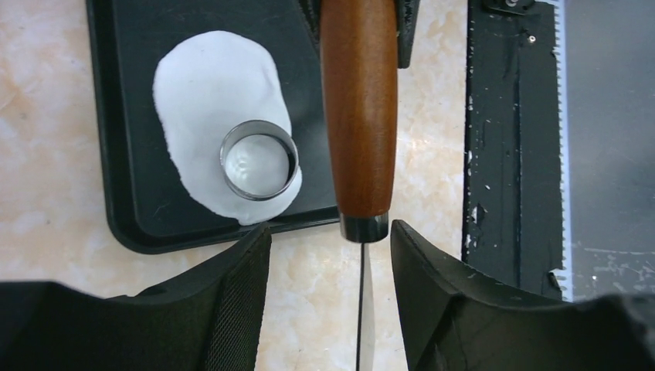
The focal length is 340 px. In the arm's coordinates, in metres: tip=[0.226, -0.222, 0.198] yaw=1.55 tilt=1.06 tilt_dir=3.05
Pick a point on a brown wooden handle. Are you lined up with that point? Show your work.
Brown wooden handle: at (358, 21)
Spot straight below the gripper: (332, 228)
Error right in the picture: about 0.000 m
Error up in the picture: about 0.057 m
Picture right, in the arm's axes = (cos(yaw), sin(yaw)) = (cos(1.55), sin(1.55)) = (0.021, 1.000)
Picture up, in the arm's axes = (-sin(yaw), cos(yaw)) = (-1.000, 0.021)
Move = error right * picture right + error up * picture up = 0.000 * (0.021, 1.000) + 0.057 * (-1.000, 0.021) = (-0.057, 0.001) m
New position = tip + move = (0.226, -0.222) + (-0.057, 0.001) = (0.169, -0.221) m
Distance to move = sqrt((-0.057)^2 + 0.001^2) = 0.057 m
Lined up (within 0.02 m)? 0.057 >= 0.02, so no
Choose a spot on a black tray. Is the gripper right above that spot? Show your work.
Black tray: at (160, 223)
Spot straight below the gripper: (332, 228)
Error right in the picture: about -0.138 m
Error up in the picture: about 0.013 m
Picture right, in the arm's axes = (cos(yaw), sin(yaw)) = (cos(1.55), sin(1.55)) = (0.021, 1.000)
Picture up, in the arm's axes = (-sin(yaw), cos(yaw)) = (-1.000, 0.021)
Move = error right * picture right + error up * picture up = -0.138 * (0.021, 1.000) + 0.013 * (-1.000, 0.021) = (-0.016, -0.138) m
New position = tip + move = (0.226, -0.222) + (-0.016, -0.138) = (0.210, -0.360) m
Distance to move = sqrt((-0.016)^2 + (-0.138)^2) = 0.139 m
Lined up (within 0.02 m)? 0.139 >= 0.02, so no
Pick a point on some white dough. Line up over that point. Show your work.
White dough: at (217, 90)
Spot straight below the gripper: (332, 228)
Error right in the picture: about -0.093 m
Error up in the picture: about 0.144 m
Picture right, in the arm's axes = (cos(yaw), sin(yaw)) = (cos(1.55), sin(1.55)) = (0.021, 1.000)
Picture up, in the arm's axes = (-sin(yaw), cos(yaw)) = (-1.000, 0.021)
Move = error right * picture right + error up * picture up = -0.093 * (0.021, 1.000) + 0.144 * (-1.000, 0.021) = (-0.146, -0.090) m
New position = tip + move = (0.226, -0.222) + (-0.146, -0.090) = (0.080, -0.312) m
Distance to move = sqrt((-0.146)^2 + (-0.090)^2) = 0.172 m
Lined up already (within 0.02 m)? 0.172 >= 0.02, so no
